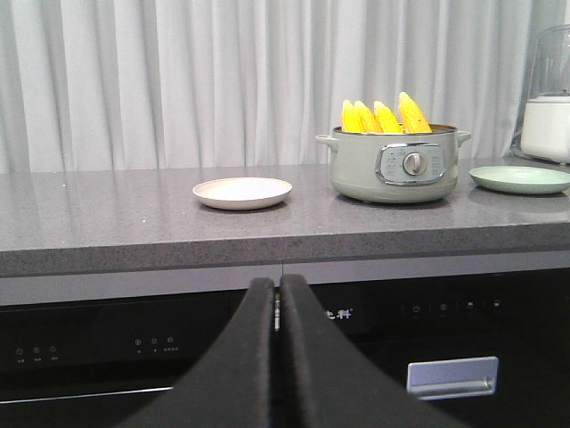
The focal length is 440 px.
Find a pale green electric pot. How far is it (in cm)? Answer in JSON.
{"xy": [388, 168], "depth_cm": 78.1}
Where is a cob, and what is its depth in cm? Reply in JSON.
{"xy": [414, 122], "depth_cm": 89.1}
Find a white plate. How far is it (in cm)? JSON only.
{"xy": [240, 192], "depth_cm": 94.8}
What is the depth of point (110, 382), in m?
0.699
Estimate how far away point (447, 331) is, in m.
0.738
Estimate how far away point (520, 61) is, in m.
1.280
